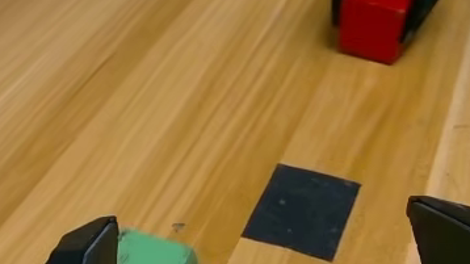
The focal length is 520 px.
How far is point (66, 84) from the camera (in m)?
0.37
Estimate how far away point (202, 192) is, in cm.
29.4
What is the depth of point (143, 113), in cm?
34.3
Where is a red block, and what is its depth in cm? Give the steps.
Pixel: (377, 0)
Endpoints: (341, 6), (404, 20)
Span in pixels = sqrt((404 - 341)^2 + (20 - 6)^2) = 65 px
True span: about 3.9 cm
Distance = focal length * true span / span in pixels = 520 * 3.9 / 65 = 31.2 cm
